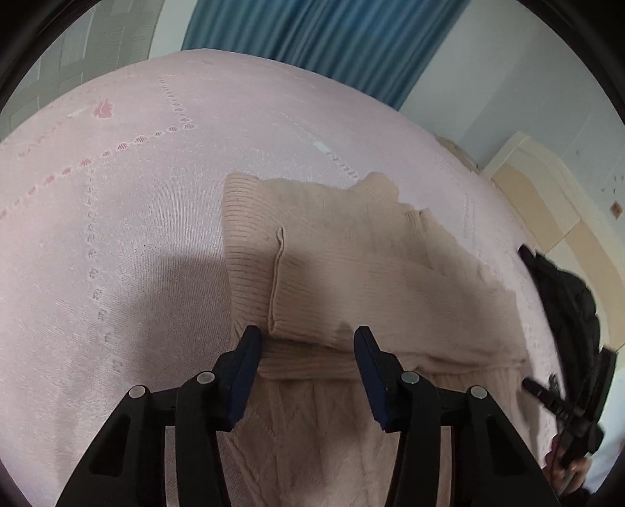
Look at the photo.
the surface at 373,132 range from camera ... 52.1 centimetres.
closer: the surface at 511,245 or the surface at 404,247 ... The surface at 404,247.
lens-to-surface at 219,214 distance ... 18.3 centimetres.
closer: the surface at 344,175 or the surface at 137,328 ... The surface at 137,328.
measured depth of the surface at 110,313 ... 10.7 centimetres.
spatial distance the surface at 110,313 to the surface at 511,245 ... 92.1 centimetres.
